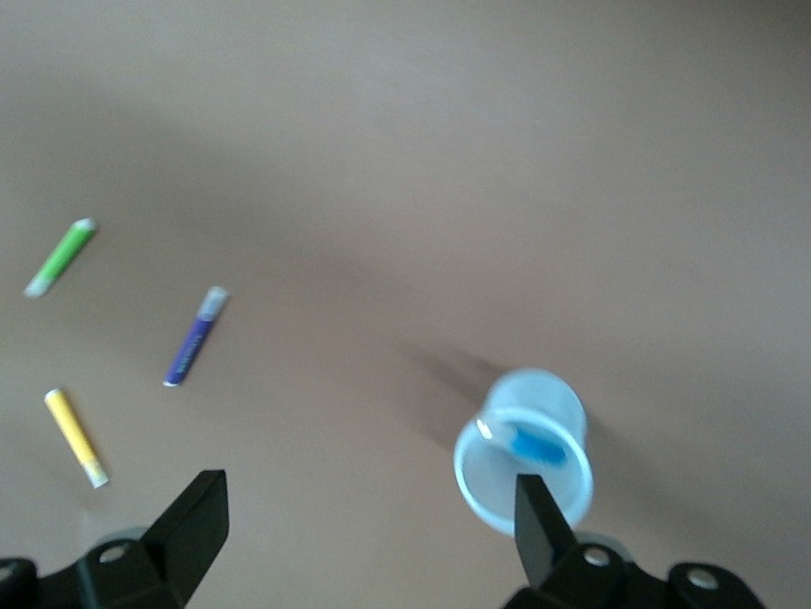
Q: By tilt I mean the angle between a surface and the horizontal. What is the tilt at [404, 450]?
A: 0°
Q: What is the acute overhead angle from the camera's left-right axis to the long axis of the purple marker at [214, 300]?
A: 59°
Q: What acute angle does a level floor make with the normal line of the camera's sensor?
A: 68°
